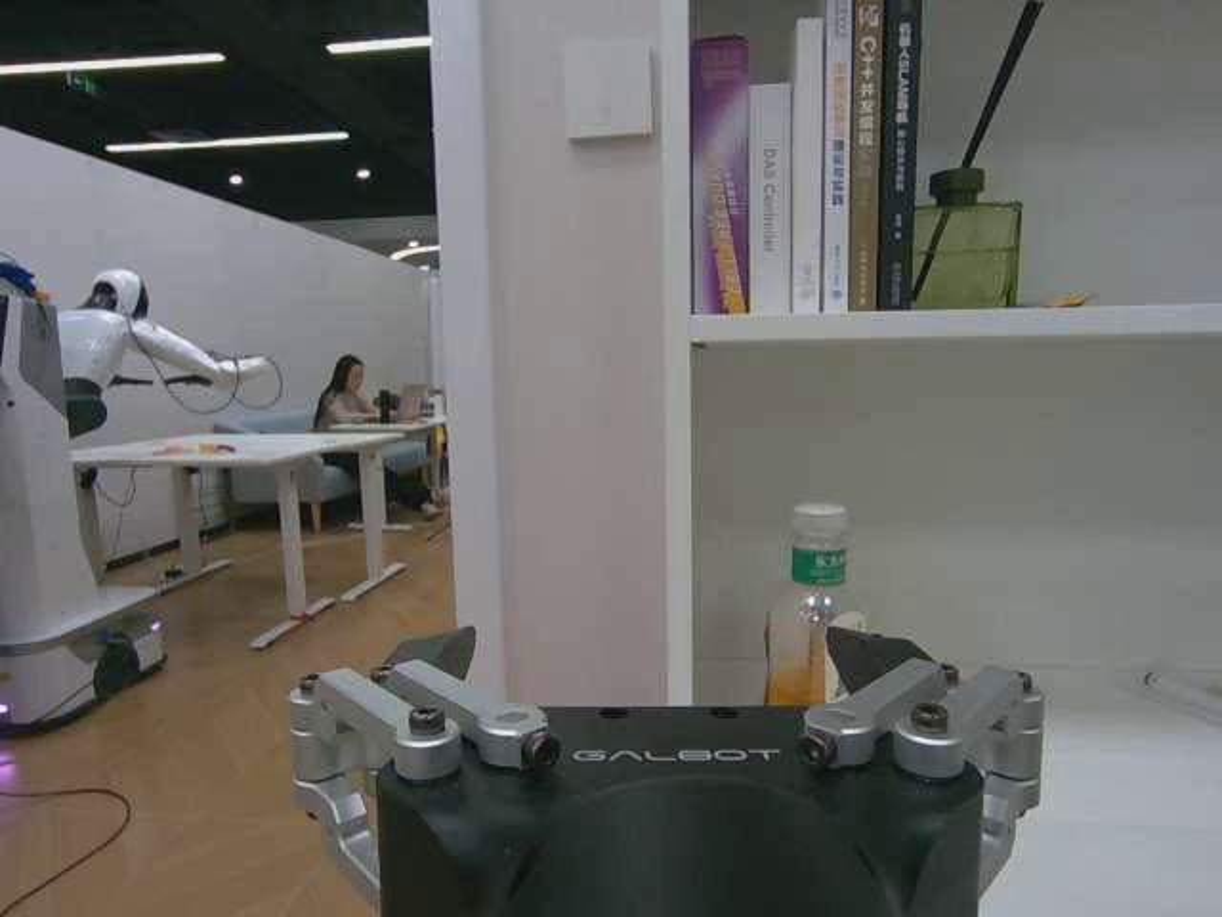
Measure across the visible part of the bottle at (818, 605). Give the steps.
Real size ≈ 5.8 cm
Edges: (777, 601), (855, 609)
Size in the image = √((855 − 777)² + (609 − 601)²) = 78 px
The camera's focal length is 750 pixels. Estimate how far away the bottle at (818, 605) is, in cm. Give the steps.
Depth = focal length × real size / size in the image = 750 × 5.8 / 78 = 55.8 cm
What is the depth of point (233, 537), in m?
4.848
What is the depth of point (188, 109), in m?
6.418
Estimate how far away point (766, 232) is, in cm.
56.0
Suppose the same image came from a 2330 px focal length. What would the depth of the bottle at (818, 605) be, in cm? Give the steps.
Depth = focal length × real size / size in the image = 2330 × 5.8 / 78 = 173.3 cm
